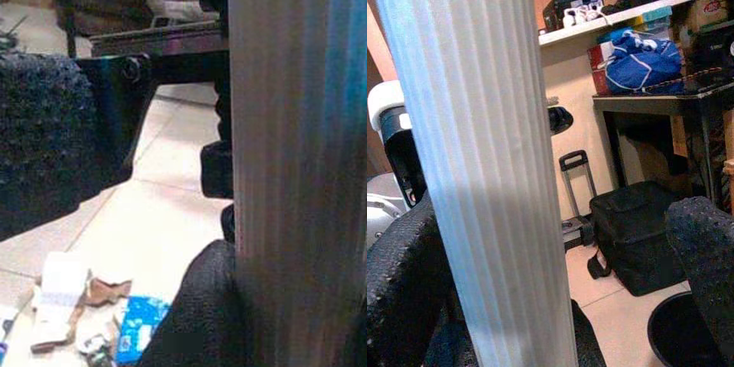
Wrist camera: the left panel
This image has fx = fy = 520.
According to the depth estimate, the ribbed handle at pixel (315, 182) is 6.4 centimeters from the camera.
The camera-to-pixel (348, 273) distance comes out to 7.2 centimeters.
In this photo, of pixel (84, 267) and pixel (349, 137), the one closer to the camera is pixel (349, 137).
